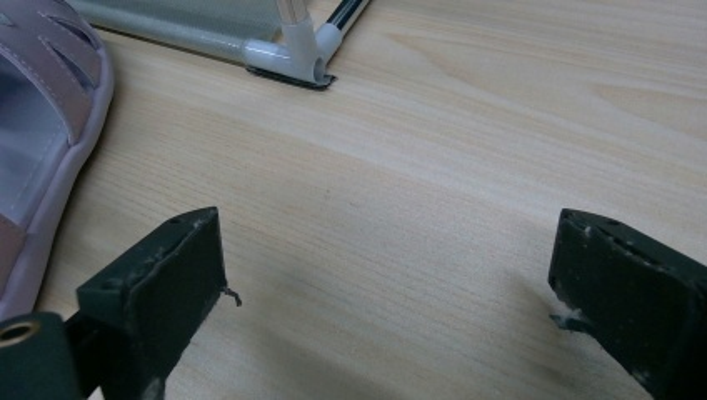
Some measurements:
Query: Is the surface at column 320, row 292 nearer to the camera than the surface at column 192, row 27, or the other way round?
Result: the surface at column 320, row 292
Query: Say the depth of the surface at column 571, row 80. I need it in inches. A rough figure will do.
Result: approx. 6 in
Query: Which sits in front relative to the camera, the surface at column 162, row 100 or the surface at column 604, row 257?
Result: the surface at column 604, row 257
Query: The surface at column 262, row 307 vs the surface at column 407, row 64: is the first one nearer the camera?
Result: yep
